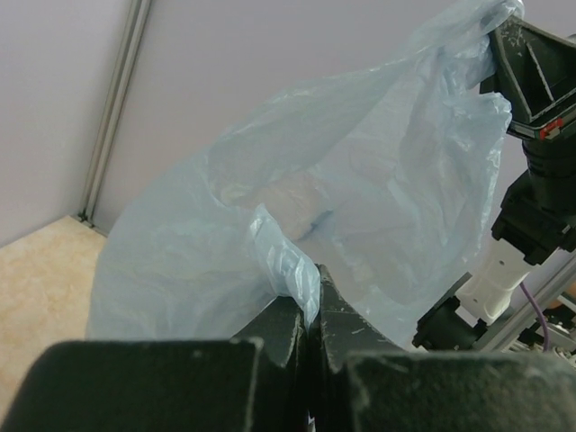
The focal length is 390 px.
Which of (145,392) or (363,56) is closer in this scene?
(145,392)

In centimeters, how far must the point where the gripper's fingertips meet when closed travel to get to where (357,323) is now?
6.1

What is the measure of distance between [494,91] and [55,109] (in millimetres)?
781

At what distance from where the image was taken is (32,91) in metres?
0.698

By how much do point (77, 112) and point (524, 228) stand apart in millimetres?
845

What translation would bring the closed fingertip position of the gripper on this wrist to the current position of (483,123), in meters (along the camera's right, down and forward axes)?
(0.120, -0.080, 0.099)

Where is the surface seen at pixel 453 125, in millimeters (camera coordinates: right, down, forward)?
(109, -60, 250)

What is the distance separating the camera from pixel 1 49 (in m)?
0.606

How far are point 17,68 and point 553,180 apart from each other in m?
0.771

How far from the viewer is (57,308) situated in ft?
2.515

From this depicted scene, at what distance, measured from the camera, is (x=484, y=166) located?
0.785ft

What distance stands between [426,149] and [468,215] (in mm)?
50

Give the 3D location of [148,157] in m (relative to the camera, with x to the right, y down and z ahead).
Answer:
(-0.329, -0.140, 0.942)

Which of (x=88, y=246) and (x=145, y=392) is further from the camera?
(x=88, y=246)

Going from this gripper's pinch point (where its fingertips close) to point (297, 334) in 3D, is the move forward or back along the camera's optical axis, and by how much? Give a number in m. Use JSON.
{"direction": "back", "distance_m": 0.066}

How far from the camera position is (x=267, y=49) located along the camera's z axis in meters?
0.780

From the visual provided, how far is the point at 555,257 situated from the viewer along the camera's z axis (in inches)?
30.24

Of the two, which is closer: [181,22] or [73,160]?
[181,22]

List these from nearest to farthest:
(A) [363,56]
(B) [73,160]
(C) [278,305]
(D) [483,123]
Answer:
(C) [278,305], (D) [483,123], (A) [363,56], (B) [73,160]

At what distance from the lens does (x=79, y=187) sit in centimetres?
97.7

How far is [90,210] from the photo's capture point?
1033 millimetres

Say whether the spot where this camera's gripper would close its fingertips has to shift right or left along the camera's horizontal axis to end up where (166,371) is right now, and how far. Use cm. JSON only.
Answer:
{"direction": "left", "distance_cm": 1.9}

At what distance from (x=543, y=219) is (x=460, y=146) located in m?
0.217

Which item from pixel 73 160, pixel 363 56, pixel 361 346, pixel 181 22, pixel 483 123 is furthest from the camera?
pixel 73 160

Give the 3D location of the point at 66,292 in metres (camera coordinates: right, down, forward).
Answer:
(-0.445, 0.155, 0.803)

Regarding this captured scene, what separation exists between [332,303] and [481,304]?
1.685 feet

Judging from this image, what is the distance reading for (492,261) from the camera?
1.554 feet
